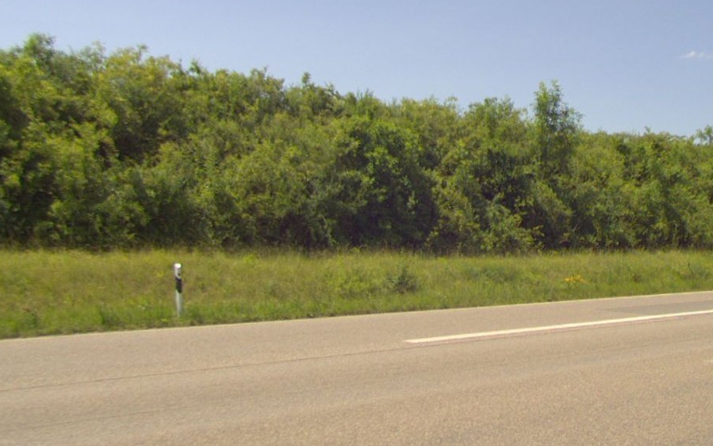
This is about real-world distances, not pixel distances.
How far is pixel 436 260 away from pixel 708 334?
43.2 feet

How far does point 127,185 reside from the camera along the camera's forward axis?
21661mm

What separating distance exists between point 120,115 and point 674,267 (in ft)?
64.3

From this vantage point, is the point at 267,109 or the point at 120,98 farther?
the point at 267,109

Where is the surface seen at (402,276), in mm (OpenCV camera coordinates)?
(1244, 1360, 20385)

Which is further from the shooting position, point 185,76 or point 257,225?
point 185,76

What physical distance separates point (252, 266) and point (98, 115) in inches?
257

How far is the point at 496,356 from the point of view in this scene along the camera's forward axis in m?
9.76

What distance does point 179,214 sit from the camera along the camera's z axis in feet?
74.5

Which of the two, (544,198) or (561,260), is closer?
(561,260)

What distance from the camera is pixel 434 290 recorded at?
20.1 meters

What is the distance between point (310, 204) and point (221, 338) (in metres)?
13.2

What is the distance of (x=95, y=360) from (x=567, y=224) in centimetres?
2347

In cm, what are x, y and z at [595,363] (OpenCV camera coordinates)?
(287, 162, 901)

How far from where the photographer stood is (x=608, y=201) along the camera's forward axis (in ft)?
108

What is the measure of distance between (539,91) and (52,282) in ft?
72.6

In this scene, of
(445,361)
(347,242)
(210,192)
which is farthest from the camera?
(347,242)

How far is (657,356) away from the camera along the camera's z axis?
9475 mm

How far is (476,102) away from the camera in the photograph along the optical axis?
121 feet

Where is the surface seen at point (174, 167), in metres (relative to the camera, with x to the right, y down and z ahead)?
(-5.01, -1.50, 22.69)

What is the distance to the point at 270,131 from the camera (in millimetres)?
26017

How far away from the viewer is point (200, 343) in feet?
37.4

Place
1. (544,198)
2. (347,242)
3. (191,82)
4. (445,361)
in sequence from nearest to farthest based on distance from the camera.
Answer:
(445,361) → (347,242) → (191,82) → (544,198)
